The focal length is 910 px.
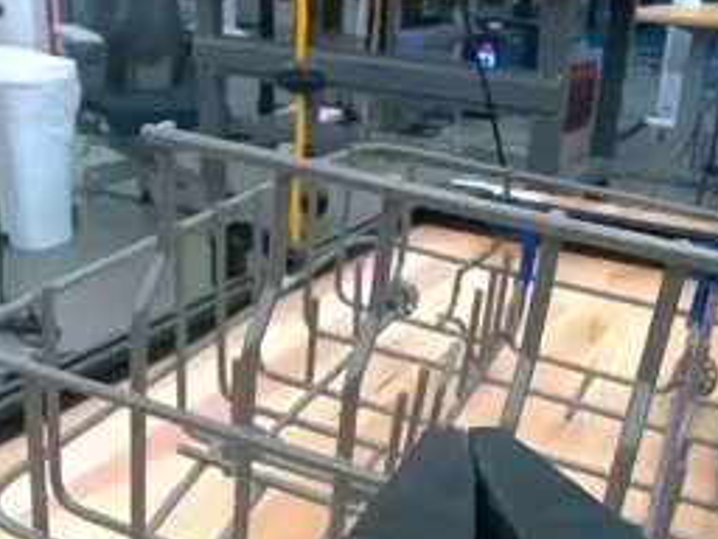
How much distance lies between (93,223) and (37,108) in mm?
587

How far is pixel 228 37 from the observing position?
9.899 ft

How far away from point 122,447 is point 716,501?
0.959 ft

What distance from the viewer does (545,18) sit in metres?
2.341

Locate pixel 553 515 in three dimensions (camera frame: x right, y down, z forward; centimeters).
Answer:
(1.8, 2.2, 8.1)

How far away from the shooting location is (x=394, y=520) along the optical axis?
8.0 cm

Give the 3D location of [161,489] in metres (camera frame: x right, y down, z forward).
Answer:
(-0.090, 0.101, 0.414)

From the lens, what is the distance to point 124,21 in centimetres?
339.6

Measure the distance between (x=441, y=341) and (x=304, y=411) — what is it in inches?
5.53

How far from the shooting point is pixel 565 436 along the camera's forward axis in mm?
482

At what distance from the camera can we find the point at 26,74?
293.2cm

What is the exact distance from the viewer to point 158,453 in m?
0.450

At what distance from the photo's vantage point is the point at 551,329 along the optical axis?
62.8 cm

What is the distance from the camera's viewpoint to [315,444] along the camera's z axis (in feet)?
1.537

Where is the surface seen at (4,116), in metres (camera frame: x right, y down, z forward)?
(-1.112, -0.477, 2.919)
